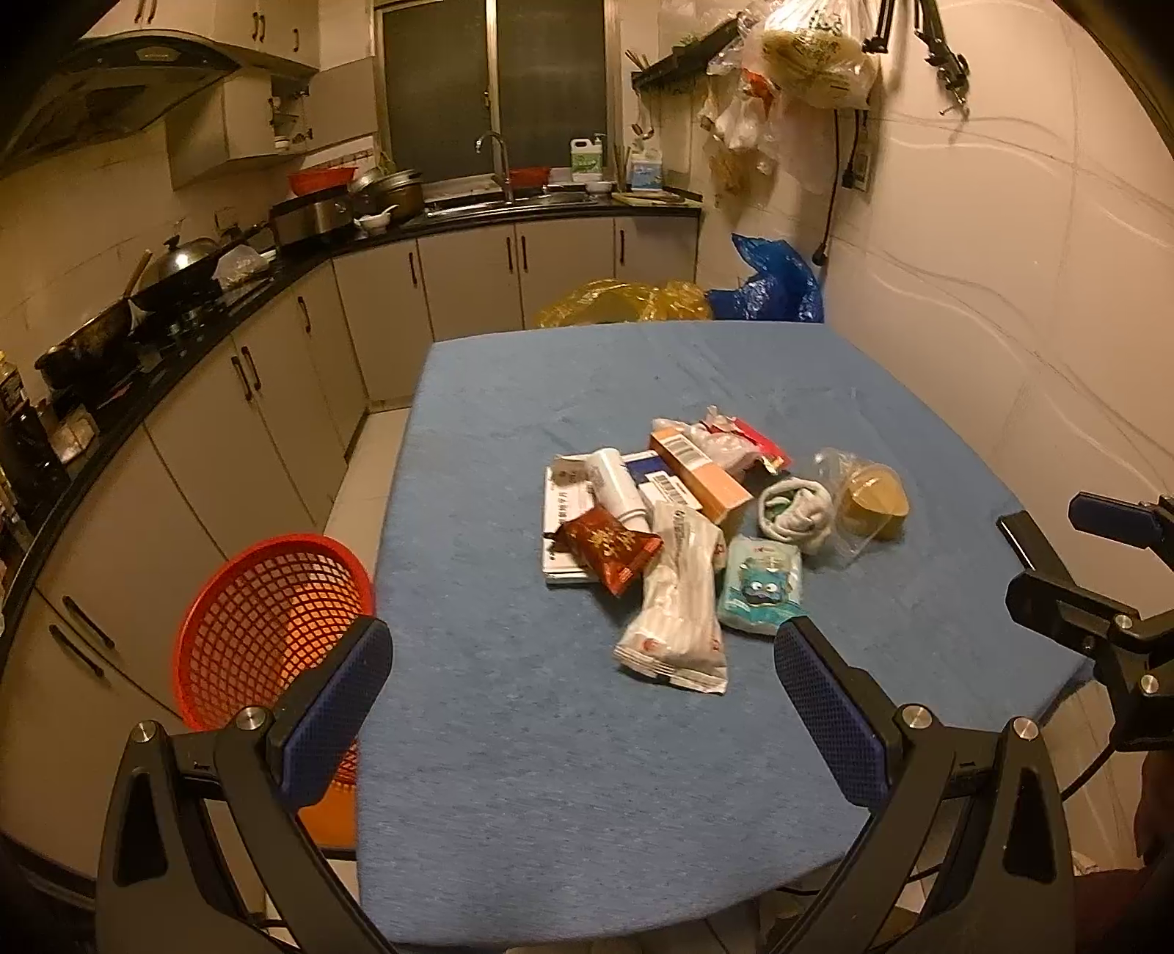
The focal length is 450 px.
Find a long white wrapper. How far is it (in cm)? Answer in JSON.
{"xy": [679, 610], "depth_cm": 27.2}
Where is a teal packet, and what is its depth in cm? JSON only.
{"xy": [760, 584], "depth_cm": 29.6}
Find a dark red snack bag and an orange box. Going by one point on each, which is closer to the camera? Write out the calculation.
Dark red snack bag: at (611, 547), depth ≈ 29.4 cm
Orange box: at (701, 481), depth ≈ 33.7 cm
Depths: 29.4 < 33.7
Answer: dark red snack bag
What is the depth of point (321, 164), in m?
1.468
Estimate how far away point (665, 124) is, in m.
1.502
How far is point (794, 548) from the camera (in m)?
0.319
